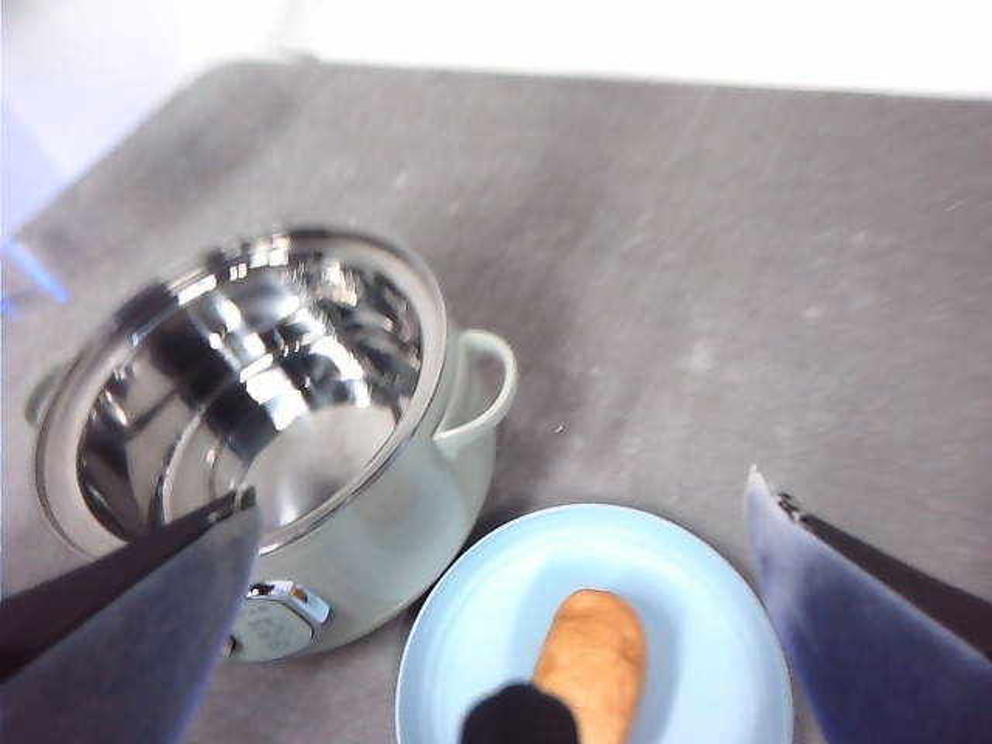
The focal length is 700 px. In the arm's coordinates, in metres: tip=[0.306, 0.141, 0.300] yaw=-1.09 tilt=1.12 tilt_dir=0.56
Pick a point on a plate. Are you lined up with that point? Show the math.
Plate: at (467, 653)
Where the gripper would land if lowered vertically: below the picture
Offset right in the picture ≈ -0.067 m
Offset up in the picture ≈ 0.077 m
Picture right, in the arm's axes = (cos(yaw), sin(yaw)) = (cos(-1.09), sin(-1.09)) = (0.462, -0.887)
Picture up, in the arm's axes = (-sin(yaw), cos(yaw)) = (0.887, 0.462)
Move = offset right × picture right + offset up × picture up = -0.067 × (0.462, -0.887) + 0.077 × (0.887, 0.462) = (0.037, 0.095) m
Goal = tip + move = (0.306, 0.141) + (0.037, 0.095) = (0.343, 0.236) m
Distance to move = √(0.037² + 0.095²) = 0.102 m
Lined up (within 0.02 m)? 0.102 ≥ 0.02, so no
